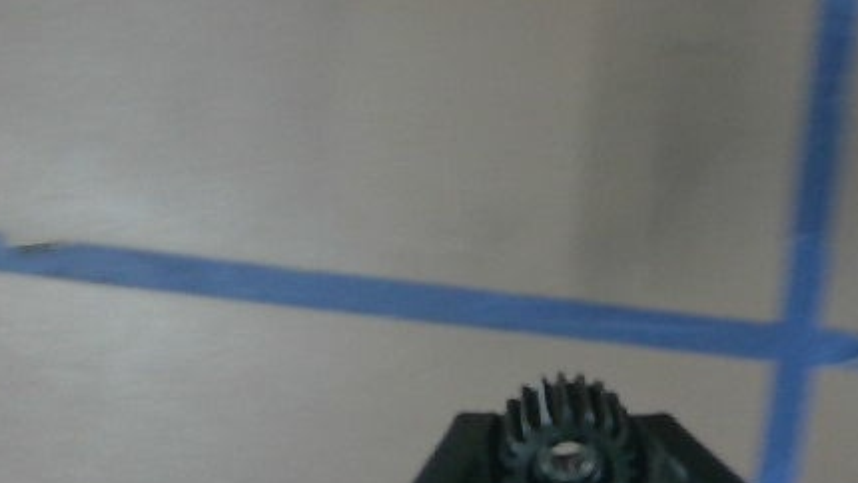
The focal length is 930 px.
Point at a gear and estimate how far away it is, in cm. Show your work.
Pixel: (565, 450)
Edges: (499, 452), (637, 452)
Apparent span = 637 - 499 = 138 px
True span: about 2.1 cm
Distance = focal length * true span / apparent span = 930 * 2.1 / 138 = 14.2 cm
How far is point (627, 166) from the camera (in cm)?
21.7
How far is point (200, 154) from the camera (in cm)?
21.8
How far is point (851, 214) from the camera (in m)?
0.218
